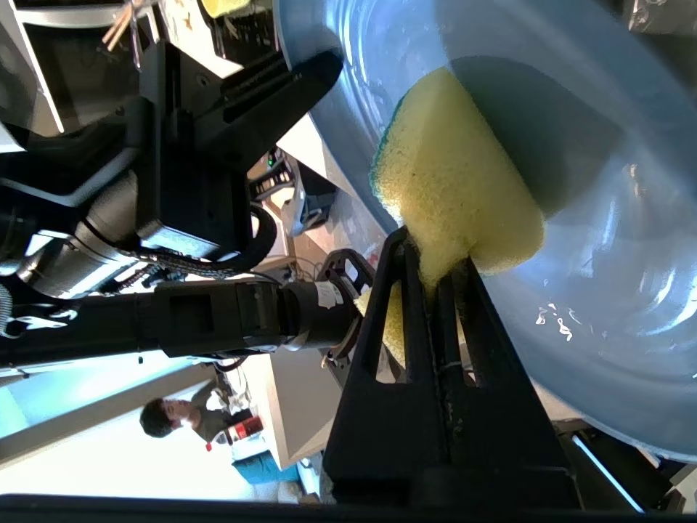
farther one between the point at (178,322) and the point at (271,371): point at (271,371)
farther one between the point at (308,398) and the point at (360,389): point at (308,398)
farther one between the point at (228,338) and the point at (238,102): point at (228,338)
